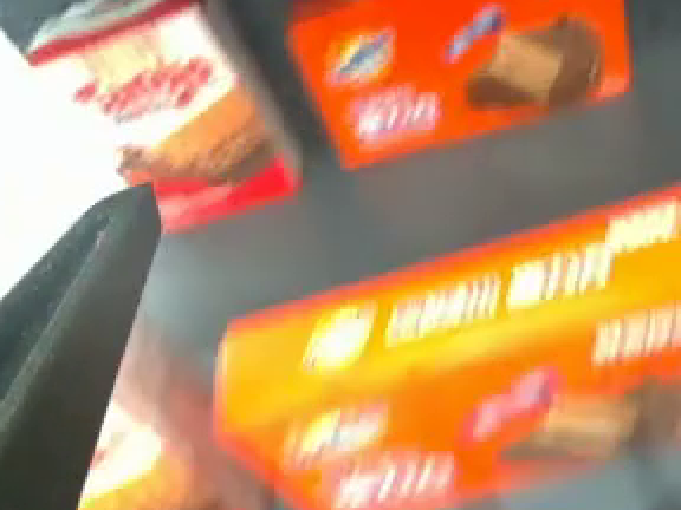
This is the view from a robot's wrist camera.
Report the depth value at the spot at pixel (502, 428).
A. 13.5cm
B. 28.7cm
B
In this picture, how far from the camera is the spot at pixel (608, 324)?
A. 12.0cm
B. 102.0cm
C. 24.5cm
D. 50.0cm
C
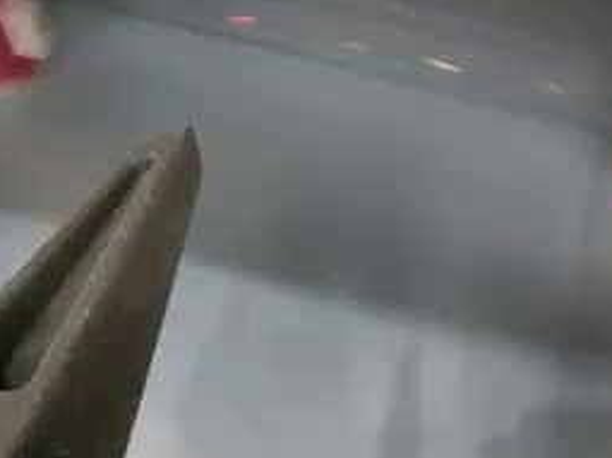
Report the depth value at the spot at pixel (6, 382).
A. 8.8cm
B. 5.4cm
A
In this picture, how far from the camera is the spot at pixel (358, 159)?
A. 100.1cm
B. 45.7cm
B
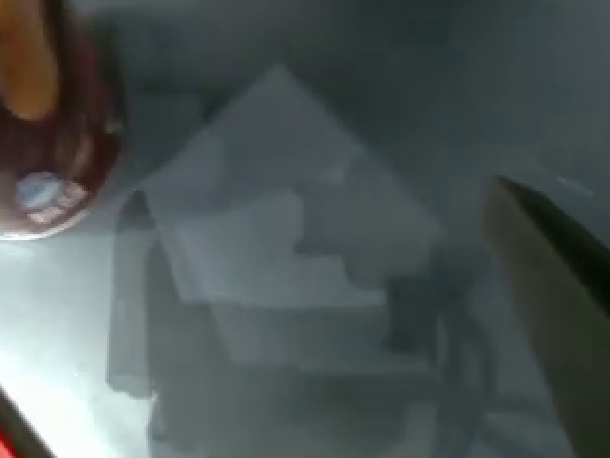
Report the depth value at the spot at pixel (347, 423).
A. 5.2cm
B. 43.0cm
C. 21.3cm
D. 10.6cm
C
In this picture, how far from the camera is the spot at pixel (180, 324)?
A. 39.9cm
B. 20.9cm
B
